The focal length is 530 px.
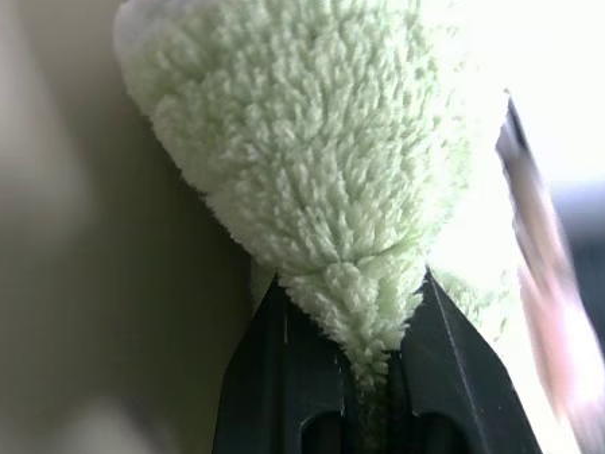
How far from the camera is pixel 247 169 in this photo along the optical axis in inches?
2.44

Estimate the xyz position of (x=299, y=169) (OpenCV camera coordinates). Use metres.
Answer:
(0.000, -0.007, 0.060)

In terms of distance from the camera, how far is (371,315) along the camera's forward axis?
0.208ft

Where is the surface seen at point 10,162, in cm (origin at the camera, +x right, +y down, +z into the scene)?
(-3.8, -0.8, 6.7)

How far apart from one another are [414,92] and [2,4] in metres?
0.056

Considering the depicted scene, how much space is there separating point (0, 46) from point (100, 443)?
54 millimetres

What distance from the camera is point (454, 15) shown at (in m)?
0.067

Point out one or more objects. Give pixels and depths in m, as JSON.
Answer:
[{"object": "towel", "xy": [322, 135], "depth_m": 0.060}]

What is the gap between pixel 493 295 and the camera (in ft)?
0.363

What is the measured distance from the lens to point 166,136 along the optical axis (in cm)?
6.8

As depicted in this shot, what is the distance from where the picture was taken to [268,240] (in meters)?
0.064

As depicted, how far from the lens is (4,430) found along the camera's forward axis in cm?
6.3

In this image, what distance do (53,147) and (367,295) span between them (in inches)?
1.78

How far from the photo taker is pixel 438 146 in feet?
0.212
